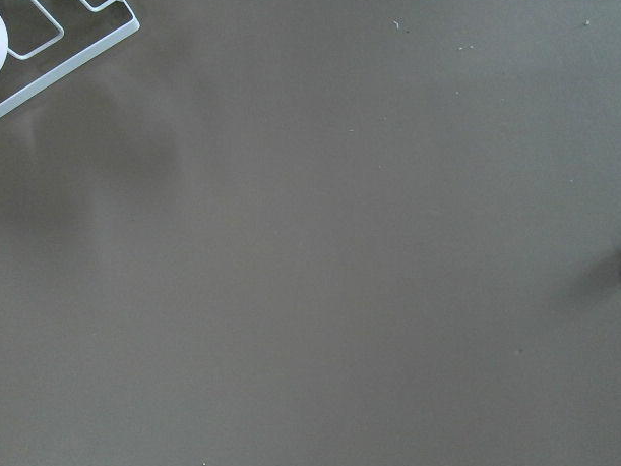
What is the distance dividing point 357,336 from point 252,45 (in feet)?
0.87

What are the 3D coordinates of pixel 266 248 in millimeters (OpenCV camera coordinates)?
(-37, 13, 399)

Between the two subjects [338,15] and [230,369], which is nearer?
[230,369]

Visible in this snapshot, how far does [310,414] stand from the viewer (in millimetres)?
388

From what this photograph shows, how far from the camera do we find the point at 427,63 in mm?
421

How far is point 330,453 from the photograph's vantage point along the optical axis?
0.39m

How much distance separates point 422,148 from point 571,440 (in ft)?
0.91

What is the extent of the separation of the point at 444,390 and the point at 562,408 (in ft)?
0.34

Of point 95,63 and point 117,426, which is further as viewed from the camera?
point 95,63

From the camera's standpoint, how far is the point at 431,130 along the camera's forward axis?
0.41m

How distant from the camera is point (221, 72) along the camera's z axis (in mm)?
411

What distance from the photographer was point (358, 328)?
39.7cm

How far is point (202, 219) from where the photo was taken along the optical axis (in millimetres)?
398

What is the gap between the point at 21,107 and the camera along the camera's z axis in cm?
40.0

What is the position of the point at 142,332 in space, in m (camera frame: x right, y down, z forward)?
(-0.138, 0.082, 0.387)

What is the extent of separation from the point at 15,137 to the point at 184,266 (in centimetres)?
18.0

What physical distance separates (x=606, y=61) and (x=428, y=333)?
293mm

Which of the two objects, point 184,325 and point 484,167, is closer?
point 184,325

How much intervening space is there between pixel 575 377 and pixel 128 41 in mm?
480

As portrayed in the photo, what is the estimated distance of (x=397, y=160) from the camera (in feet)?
1.35

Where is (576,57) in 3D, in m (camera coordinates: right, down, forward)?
(0.239, -0.158, 0.428)
